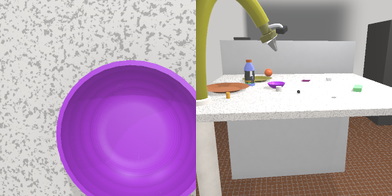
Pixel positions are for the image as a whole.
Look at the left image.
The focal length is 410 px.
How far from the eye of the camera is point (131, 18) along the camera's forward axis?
27.4cm

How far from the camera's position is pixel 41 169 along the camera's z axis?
29.6 cm

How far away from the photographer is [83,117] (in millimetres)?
276

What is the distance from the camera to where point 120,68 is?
0.256m

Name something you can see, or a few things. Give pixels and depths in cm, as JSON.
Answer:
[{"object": "bowl", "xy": [134, 136], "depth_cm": 27.7}]

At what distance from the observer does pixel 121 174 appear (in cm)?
27.8
